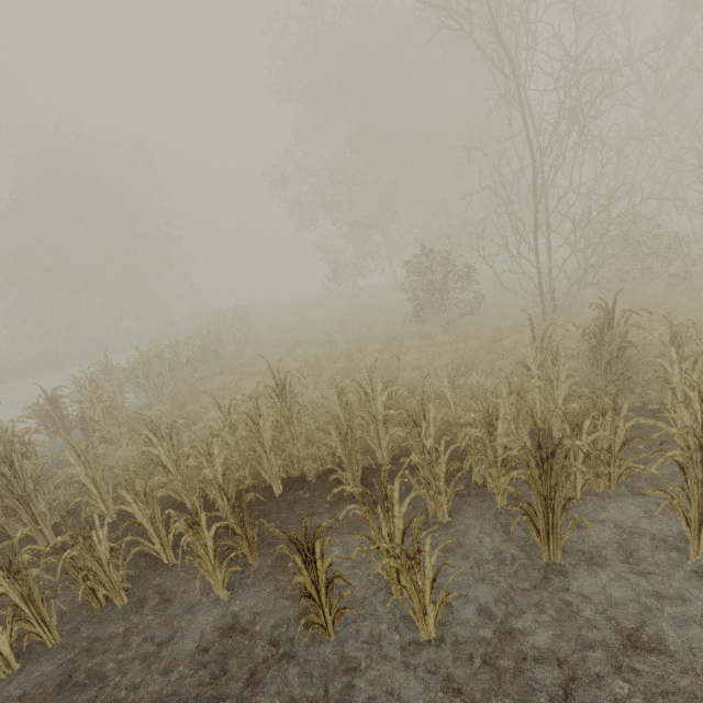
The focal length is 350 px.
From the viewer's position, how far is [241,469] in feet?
19.9

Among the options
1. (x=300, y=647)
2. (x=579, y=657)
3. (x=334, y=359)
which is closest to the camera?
(x=579, y=657)

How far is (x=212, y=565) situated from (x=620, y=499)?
4.84 metres

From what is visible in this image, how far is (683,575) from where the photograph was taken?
329 centimetres

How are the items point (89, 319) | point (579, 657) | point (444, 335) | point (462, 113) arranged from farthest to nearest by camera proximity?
1. point (89, 319)
2. point (462, 113)
3. point (444, 335)
4. point (579, 657)

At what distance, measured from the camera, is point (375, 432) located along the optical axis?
18.8 ft

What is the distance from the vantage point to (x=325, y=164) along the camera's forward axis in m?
27.0

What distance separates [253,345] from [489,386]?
10.8m

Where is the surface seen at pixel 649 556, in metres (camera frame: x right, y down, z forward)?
(2.99, 2.06, 3.53)

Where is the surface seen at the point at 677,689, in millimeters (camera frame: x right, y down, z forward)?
(2378, 2466, 2566)

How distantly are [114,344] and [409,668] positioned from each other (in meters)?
31.9

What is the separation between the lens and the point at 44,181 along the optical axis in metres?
25.3

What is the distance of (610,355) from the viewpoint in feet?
20.3

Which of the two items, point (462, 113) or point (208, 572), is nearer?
point (208, 572)

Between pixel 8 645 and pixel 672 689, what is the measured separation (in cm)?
613

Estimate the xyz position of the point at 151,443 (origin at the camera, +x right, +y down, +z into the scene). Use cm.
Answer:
(-354, 162, 621)

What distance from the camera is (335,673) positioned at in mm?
3096

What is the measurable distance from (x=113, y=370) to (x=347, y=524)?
37.7ft

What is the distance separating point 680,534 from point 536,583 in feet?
5.46

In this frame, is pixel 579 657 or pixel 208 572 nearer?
pixel 579 657

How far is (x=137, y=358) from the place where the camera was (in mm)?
11820

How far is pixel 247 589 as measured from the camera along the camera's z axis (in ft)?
13.4

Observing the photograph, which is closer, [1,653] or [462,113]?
[1,653]
